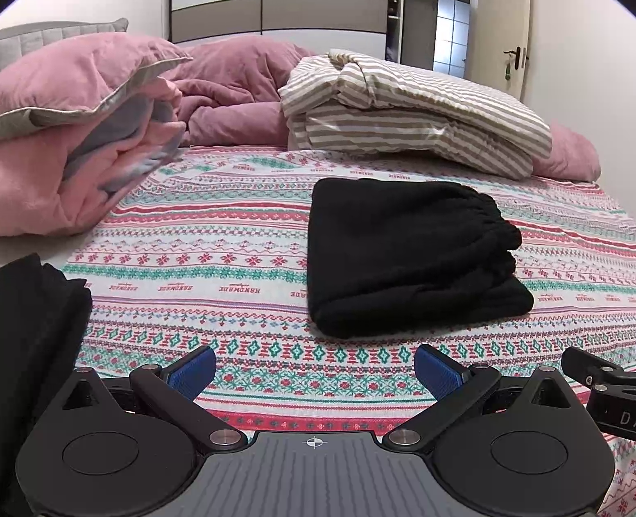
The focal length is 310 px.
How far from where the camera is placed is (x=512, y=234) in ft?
0.895

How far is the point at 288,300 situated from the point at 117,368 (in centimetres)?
16.9

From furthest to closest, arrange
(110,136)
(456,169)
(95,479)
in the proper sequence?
(456,169)
(110,136)
(95,479)

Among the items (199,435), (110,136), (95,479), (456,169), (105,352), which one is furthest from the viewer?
(456,169)

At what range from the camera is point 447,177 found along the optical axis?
557 millimetres

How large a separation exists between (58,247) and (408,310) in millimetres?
483

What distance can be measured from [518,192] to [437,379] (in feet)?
1.964

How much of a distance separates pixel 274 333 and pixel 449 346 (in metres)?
0.152

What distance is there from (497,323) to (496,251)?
70mm

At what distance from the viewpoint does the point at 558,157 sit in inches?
25.13

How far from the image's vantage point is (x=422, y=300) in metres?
0.237

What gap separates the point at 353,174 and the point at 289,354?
1.236ft

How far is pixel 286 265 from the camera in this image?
32.4 cm

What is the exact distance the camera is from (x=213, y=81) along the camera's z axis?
2.385 ft

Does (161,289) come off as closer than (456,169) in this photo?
Yes

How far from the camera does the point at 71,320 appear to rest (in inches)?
8.51

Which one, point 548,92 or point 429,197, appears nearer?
point 429,197

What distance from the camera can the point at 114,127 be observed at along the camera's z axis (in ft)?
1.370

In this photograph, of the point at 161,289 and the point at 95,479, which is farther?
the point at 161,289

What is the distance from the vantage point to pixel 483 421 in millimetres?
59

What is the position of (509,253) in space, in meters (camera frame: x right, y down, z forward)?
(0.200, -0.007, 0.276)

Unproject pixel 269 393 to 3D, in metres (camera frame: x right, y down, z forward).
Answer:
(-0.035, 0.097, 0.204)

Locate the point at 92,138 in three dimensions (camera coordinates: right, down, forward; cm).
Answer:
(-36.8, -20.4, 37.4)
